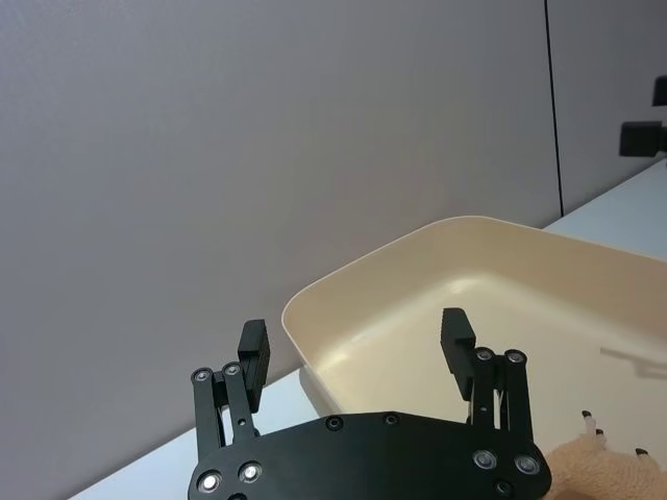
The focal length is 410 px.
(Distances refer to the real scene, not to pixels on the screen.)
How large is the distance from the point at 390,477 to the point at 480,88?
43.8 cm

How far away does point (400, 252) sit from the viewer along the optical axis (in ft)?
1.42

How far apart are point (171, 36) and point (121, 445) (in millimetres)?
341

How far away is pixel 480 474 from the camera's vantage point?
0.10m

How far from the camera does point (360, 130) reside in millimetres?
393

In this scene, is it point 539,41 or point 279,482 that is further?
point 539,41

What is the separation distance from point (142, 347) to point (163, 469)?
0.11m

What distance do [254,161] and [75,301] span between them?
0.18 meters

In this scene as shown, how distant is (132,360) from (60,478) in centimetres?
11.1

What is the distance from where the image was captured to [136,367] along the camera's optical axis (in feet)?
1.14

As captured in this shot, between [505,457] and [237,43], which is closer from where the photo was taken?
[505,457]

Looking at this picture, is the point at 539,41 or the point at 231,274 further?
the point at 539,41

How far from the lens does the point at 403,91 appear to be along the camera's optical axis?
40.4 cm

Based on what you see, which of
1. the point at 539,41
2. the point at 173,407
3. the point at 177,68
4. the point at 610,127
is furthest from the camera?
the point at 610,127

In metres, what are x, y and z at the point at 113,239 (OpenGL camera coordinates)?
(-0.172, 0.004, -0.316)

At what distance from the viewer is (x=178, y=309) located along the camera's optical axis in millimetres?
352

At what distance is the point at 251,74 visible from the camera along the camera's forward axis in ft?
1.10

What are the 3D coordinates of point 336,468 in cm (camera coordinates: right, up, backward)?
(0.0, -6.0, -10.9)

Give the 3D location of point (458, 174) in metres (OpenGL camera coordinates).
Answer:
(0.138, 0.078, -0.461)

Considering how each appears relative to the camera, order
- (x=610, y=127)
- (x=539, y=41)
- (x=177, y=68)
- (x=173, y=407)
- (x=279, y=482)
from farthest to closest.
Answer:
1. (x=610, y=127)
2. (x=539, y=41)
3. (x=173, y=407)
4. (x=177, y=68)
5. (x=279, y=482)

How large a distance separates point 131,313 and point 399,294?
25.8 cm

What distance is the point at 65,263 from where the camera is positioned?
305 mm

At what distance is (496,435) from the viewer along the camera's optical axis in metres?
0.12
